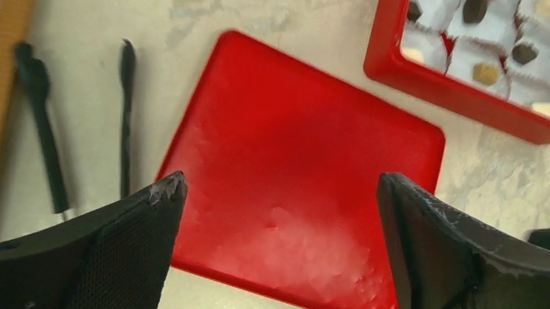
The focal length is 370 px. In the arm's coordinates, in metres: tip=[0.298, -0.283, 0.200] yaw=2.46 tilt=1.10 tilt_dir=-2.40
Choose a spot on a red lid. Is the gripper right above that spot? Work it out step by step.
Red lid: at (286, 144)
Going straight down, the gripper lands at: (238, 196)
Gap right in the picture ≈ 0.041 m
Gap up in the picture ≈ 0.046 m
Picture right, in the arm's axes = (cos(yaw), sin(yaw)) = (cos(2.46), sin(2.46)) = (-0.777, 0.630)
Picture up, in the arm's axes = (-sin(yaw), cos(yaw)) = (-0.630, -0.777)
Move = gap right × picture right + gap up × picture up = 0.041 × (-0.777, 0.630) + 0.046 × (-0.630, -0.777) = (-0.061, -0.010) m
Goal = tip + move = (0.298, -0.283) + (-0.061, -0.010) = (0.237, -0.293) m
Distance to move = √((-0.061)² + (-0.010)²) = 0.062 m
Lined up (within 0.02 m)? 0.062 ≥ 0.02, so no
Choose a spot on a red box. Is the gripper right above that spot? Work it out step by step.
Red box: at (393, 71)
Going straight down, the gripper lands at: (238, 196)
Gap right in the picture ≈ 0.130 m
Gap up in the picture ≈ 0.113 m
Picture right, in the arm's axes = (cos(yaw), sin(yaw)) = (cos(2.46), sin(2.46)) = (-0.777, 0.630)
Picture up, in the arm's axes = (-sin(yaw), cos(yaw)) = (-0.630, -0.777)
Move = gap right × picture right + gap up × picture up = 0.130 × (-0.777, 0.630) + 0.113 × (-0.630, -0.777) = (-0.172, -0.006) m
Goal = tip + move = (0.298, -0.283) + (-0.172, -0.006) = (0.126, -0.289) m
Distance to move = √((-0.172)² + (-0.006)²) = 0.172 m
Lined up (within 0.02 m)? 0.172 ≥ 0.02, so no
